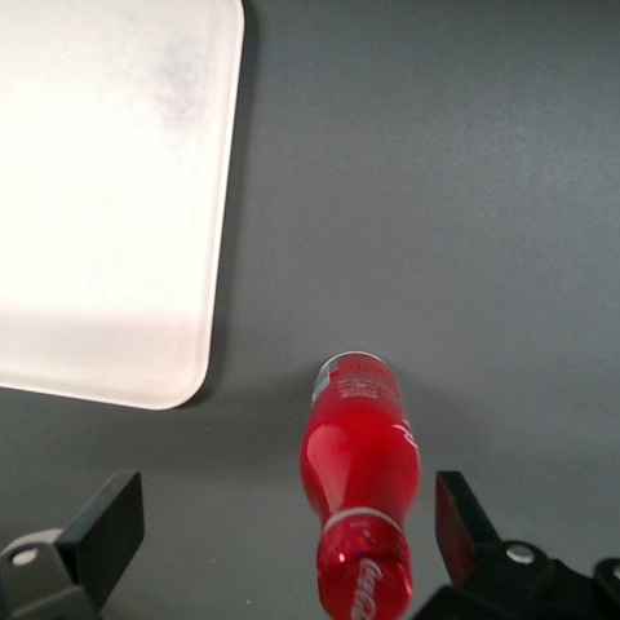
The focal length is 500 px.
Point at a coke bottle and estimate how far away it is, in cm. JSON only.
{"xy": [357, 497], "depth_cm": 16.5}
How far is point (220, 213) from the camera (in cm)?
30.8
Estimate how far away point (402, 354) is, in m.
0.318
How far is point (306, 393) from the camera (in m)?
0.324
